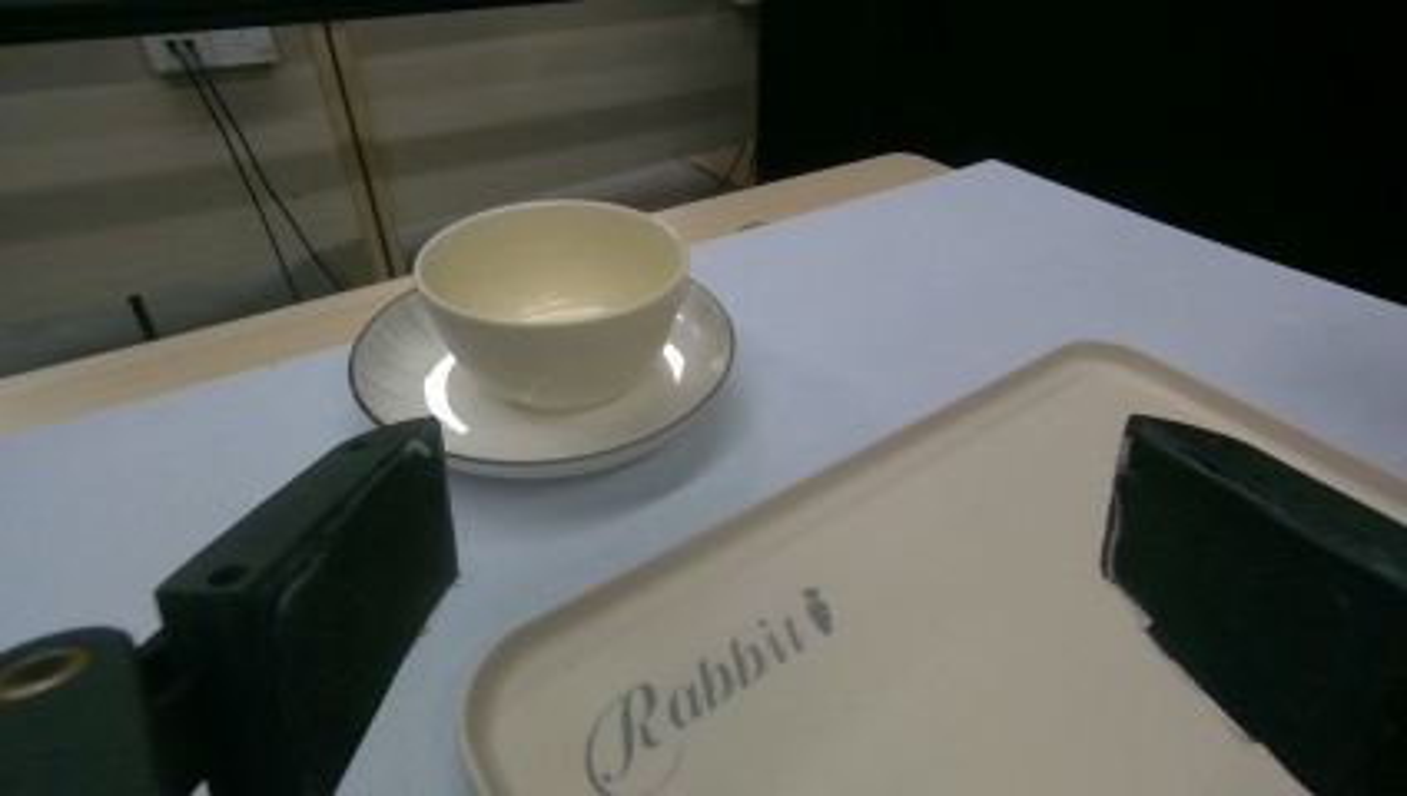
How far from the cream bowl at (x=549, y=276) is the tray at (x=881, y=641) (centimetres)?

24.8 centimetres

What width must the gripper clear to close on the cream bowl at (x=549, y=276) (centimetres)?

10.2 centimetres

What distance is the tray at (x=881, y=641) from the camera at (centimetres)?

25.0 centimetres

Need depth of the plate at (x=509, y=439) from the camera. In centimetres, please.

32.4 centimetres

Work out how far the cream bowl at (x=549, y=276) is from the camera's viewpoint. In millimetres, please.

385 millimetres

